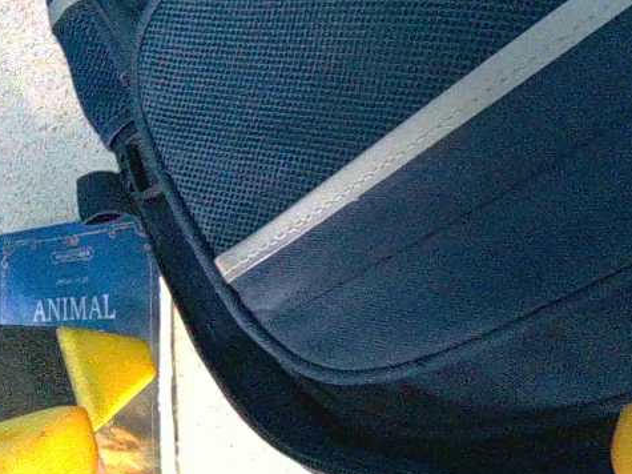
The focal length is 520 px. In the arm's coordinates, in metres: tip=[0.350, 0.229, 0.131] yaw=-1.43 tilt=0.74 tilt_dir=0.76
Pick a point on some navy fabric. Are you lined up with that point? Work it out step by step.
Navy fabric: pixel (309, 31)
Spot straight below the gripper: (452, 385)
Offset right in the picture ≈ -0.035 m
Offset up in the picture ≈ 0.106 m
Picture right, in the arm's axes = (cos(yaw), sin(yaw)) = (cos(-1.43), sin(-1.43)) = (0.140, -0.990)
Picture up, in the arm's axes = (-sin(yaw), cos(yaw)) = (0.990, 0.140)
Move = offset right · picture right + offset up · picture up = -0.035 · (0.140, -0.990) + 0.106 · (0.990, 0.140) = (0.100, 0.049) m
Target = tip + move = (0.350, 0.229) + (0.100, 0.049) = (0.450, 0.278) m
Distance to move = √(0.100² + 0.049²) = 0.111 m
Lined up (within 0.02 m)? 0.111 ≥ 0.02, so no
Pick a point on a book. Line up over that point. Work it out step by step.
Book: pixel (75, 274)
Spot straight below the gripper: (452, 385)
Offset right in the picture ≈ -0.237 m
Offset up in the picture ≈ 0.040 m
Picture right, in the arm's axes = (cos(yaw), sin(yaw)) = (cos(-1.43), sin(-1.43)) = (0.140, -0.990)
Picture up, in the arm's axes = (-sin(yaw), cos(yaw)) = (0.990, 0.140)
Move = offset right · picture right + offset up · picture up = -0.237 · (0.140, -0.990) + 0.040 · (0.990, 0.140) = (0.006, 0.240) m
Target = tip + move = (0.350, 0.229) + (0.006, 0.240) = (0.356, 0.469) m
Distance to move = √(0.006² + 0.240²) = 0.240 m
Lined up already (within 0.02 m)? 0.240 ≥ 0.02, so no
